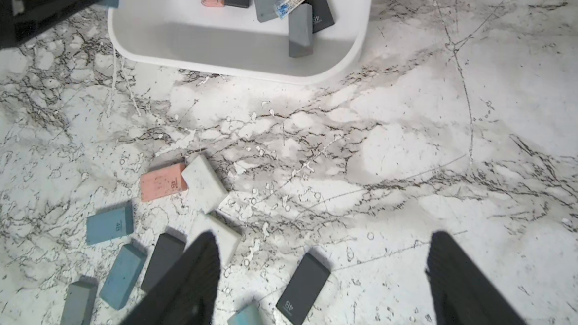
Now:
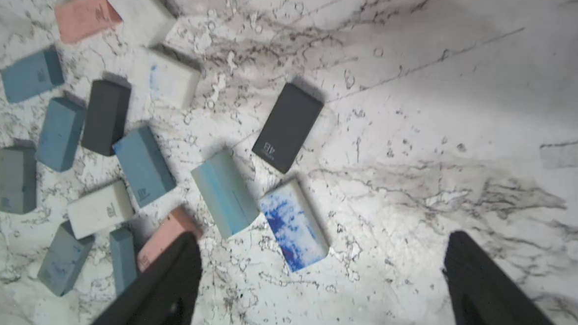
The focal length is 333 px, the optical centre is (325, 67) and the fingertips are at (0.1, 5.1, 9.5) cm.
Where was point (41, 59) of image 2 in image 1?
[122, 213]
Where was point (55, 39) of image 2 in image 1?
[133, 196]
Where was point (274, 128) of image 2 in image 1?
[294, 290]
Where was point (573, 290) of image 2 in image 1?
out of view
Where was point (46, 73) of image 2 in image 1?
[123, 224]
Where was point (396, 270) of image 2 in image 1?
out of view
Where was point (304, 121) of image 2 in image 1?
[316, 285]
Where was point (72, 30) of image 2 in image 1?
[151, 193]
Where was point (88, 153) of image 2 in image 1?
[141, 294]
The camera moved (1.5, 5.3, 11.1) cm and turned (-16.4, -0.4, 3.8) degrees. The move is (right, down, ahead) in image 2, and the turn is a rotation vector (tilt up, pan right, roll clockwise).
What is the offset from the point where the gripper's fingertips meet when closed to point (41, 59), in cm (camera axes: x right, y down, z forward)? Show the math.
Match in image 1: (122, 213)
Lens distortion: small
With the camera's turn undone = (122, 213) rotated by (16.4, 0.4, -3.8) degrees = (148, 121)
Parallax in x = 148 - 41 = 107 px
Pixels from centre = 148 - 325 = -177 px
Depth = (focal length · move right - pixels from centre · move ahead) / parallax = (333 · 1.5 - (-177) · 11.1) / 107 = (499.5 - (-1964.7)) / 107 = 2464.2 / 107 = 23.0 cm
Right of the camera = (x - centre x) · depth / focal length = (41 - 325) · 23.0 / 333 = -19.6 cm
Down from the camera = (y - centre y) · depth / focal length = (59 - 67) · 23.0 / 333 = -0.6 cm
From the fingertips = (right, down, depth) - fingertips = (-19.6, -0.6, 23.0) - (0.1, 5.1, 9.5) = (-19.7, -5.7, 13.5) cm
Is that point where the fingertips would close? no
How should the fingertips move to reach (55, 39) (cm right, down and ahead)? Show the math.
Match in image 1: (133, 196)
Lens distortion: small
With the camera's turn undone = (133, 196) rotated by (16.4, 0.4, -3.8) degrees = (154, 106)
Parallax in x = 154 - 55 = 99 px
Pixels from centre = 154 - 325 = -171 px
Depth = (focal length · move right - pixels from centre · move ahead) / parallax = (333 · 1.5 - (-171) · 11.1) / 99 = (499.5 - (-1898.1)) / 99 = 2397.6 / 99 = 24.2 cm
Right of the camera = (x - centre x) · depth / focal length = (55 - 325) · 24.2 / 333 = -19.6 cm
Down from the camera = (y - centre y) · depth / focal length = (39 - 67) · 24.2 / 333 = -2.0 cm
From the fingertips = (right, down, depth) - fingertips = (-19.6, -2.0, 24.2) - (0.1, 5.1, 9.5) = (-19.7, -7.1, 14.7) cm
Is that point where the fingertips would close? no
